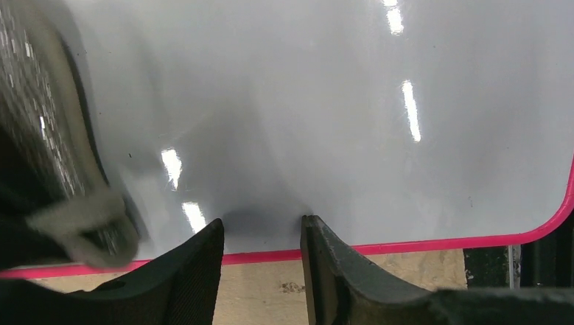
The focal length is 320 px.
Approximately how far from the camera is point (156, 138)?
0.137 meters

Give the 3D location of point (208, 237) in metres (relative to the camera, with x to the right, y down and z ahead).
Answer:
(-0.029, 0.027, 0.115)

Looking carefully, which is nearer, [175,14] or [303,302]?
[175,14]

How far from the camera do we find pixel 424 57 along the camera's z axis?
0.418 feet

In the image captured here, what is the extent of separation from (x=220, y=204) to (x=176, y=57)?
6.6 centimetres

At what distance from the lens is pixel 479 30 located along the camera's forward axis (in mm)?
125

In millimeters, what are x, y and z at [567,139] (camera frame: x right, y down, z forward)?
(122, -10, 137)

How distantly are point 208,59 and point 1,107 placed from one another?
80mm

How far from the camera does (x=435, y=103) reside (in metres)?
0.132

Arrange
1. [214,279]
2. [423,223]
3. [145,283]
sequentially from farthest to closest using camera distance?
[423,223], [214,279], [145,283]

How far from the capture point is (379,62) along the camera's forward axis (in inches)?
5.11

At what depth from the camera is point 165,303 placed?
0.071 metres

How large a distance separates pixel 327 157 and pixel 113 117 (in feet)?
0.307

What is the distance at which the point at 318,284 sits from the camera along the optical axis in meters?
0.111

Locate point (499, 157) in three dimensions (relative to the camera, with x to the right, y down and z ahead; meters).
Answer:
(0.093, -0.002, 0.137)

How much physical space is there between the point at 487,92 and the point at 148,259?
169mm

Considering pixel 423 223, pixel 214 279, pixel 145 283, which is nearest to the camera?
pixel 145 283

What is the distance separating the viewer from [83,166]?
0.423 ft

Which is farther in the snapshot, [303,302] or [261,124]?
[303,302]

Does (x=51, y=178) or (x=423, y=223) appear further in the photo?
(x=423, y=223)

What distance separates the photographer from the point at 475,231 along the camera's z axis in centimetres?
15.1

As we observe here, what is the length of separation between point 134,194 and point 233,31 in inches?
3.33

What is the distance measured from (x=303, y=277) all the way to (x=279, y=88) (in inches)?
3.75
